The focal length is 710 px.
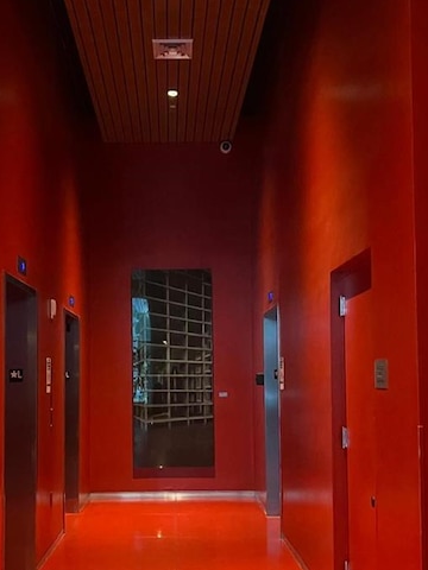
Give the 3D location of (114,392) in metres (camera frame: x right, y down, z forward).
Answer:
(-1.26, 1.36, 8.82)

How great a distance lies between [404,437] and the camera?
3103 millimetres

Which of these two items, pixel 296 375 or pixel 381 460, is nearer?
pixel 381 460

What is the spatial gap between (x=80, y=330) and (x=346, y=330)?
4.40 m

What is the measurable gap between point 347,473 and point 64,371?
3.47m

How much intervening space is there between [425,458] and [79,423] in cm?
564

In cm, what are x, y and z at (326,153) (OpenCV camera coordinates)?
(72, -85, 472)

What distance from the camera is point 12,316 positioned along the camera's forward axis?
5.47m

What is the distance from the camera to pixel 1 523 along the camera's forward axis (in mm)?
4306

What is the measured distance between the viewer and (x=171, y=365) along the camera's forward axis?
8.91 meters

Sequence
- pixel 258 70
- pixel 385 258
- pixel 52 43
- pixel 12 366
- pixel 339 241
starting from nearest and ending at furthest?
1. pixel 385 258
2. pixel 339 241
3. pixel 12 366
4. pixel 52 43
5. pixel 258 70

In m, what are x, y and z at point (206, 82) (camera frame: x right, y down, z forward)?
(-0.08, -1.97, 7.07)

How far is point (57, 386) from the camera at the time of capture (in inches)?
251

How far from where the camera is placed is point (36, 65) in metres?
5.75

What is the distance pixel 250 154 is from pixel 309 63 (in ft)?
12.6

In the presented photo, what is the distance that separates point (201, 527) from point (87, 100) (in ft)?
17.1

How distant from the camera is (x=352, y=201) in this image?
13.3 feet

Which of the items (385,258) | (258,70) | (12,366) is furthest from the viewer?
(258,70)

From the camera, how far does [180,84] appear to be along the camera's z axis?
712cm

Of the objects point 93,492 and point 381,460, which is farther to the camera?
point 93,492

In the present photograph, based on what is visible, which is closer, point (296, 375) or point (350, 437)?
point (350, 437)

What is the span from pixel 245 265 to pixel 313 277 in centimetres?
394

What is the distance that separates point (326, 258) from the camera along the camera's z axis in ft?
15.4
